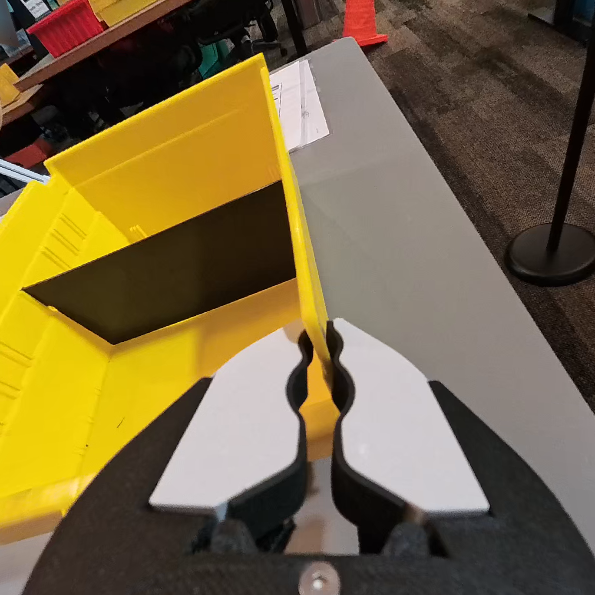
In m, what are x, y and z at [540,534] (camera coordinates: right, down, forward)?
(0.042, 0.042, 0.053)

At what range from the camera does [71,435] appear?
229 mm

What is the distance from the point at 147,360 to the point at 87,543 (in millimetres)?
225

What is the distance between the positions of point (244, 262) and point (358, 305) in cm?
8.5

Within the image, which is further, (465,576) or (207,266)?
(207,266)

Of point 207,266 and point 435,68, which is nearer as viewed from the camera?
point 207,266

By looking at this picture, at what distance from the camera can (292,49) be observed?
11.027 feet

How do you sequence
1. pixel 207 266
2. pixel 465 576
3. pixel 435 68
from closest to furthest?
1. pixel 465 576
2. pixel 207 266
3. pixel 435 68

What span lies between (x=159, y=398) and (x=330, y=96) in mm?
423

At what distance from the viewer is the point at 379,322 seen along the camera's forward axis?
0.717 ft

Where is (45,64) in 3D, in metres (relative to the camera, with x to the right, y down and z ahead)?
(-0.993, -0.898, 1.607)

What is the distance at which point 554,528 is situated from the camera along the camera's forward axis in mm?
54

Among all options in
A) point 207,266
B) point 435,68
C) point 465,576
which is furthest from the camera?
point 435,68

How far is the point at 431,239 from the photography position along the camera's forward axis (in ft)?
0.82

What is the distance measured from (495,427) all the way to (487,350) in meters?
0.04

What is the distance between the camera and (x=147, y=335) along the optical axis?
0.29m

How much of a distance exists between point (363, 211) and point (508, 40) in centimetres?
240.5

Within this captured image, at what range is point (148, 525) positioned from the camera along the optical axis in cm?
5.8

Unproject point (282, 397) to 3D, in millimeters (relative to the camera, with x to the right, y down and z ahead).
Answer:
(-4, 26, 88)

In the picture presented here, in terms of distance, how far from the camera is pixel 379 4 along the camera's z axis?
3.31m

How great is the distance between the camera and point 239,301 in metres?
0.27

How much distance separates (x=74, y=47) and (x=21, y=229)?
1.76 meters
